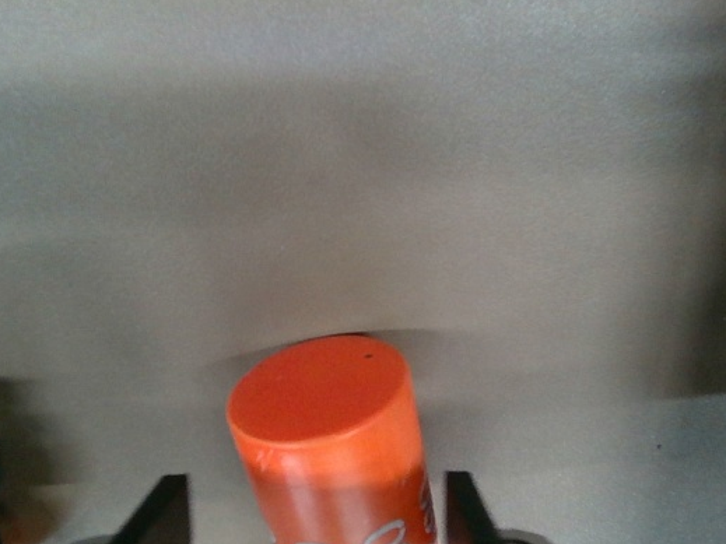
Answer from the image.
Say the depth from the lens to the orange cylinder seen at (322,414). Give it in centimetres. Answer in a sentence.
The camera's distance to the orange cylinder seen at (322,414) comes out to 12.2 cm.

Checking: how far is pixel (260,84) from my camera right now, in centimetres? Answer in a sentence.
Looking through the camera, pixel (260,84) is about 12.6 cm away.

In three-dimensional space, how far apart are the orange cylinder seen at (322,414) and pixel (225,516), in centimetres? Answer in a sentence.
As the crow flies, the orange cylinder seen at (322,414) to pixel (225,516) is 8.4 cm.

